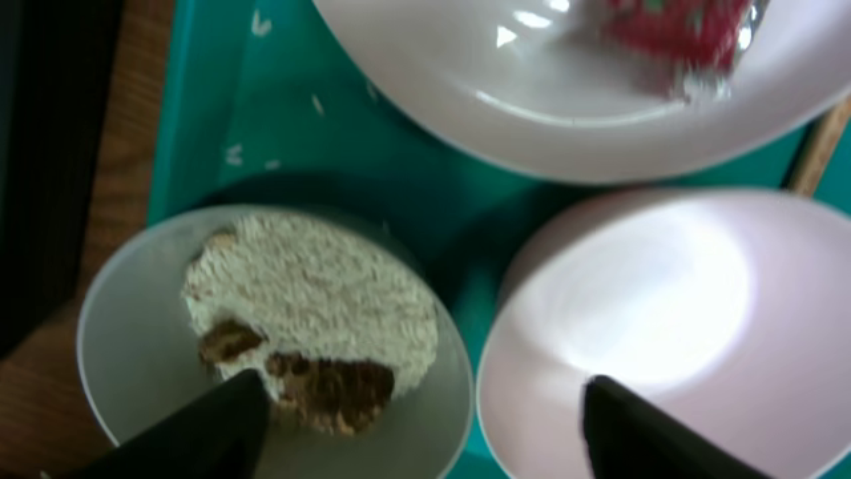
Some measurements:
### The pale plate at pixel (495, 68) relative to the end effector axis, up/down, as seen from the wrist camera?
up by 2.4 inches

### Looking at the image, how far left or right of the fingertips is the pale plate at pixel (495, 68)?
right by 0.9 inches

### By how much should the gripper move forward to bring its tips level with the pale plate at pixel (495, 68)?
2.9 inches

